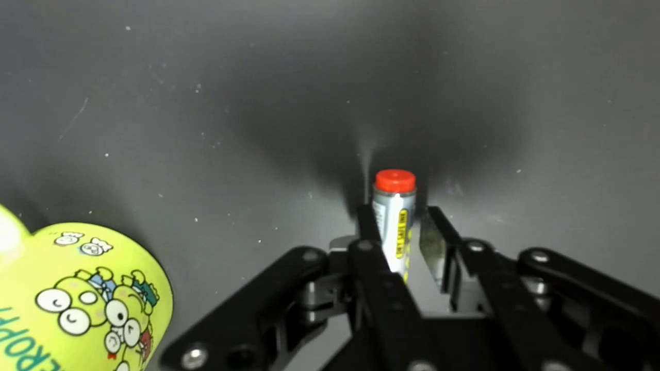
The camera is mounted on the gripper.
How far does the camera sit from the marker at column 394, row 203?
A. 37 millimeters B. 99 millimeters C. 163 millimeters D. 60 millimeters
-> C. 163 millimeters
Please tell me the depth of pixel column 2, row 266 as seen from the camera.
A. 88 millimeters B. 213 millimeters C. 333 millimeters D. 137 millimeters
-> D. 137 millimeters
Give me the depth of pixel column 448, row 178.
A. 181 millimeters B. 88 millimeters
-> A. 181 millimeters
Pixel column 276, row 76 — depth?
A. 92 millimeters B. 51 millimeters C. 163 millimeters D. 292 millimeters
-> C. 163 millimeters
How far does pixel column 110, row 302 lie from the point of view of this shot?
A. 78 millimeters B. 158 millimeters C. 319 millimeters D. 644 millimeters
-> B. 158 millimeters
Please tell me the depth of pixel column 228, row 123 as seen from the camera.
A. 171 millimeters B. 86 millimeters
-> A. 171 millimeters
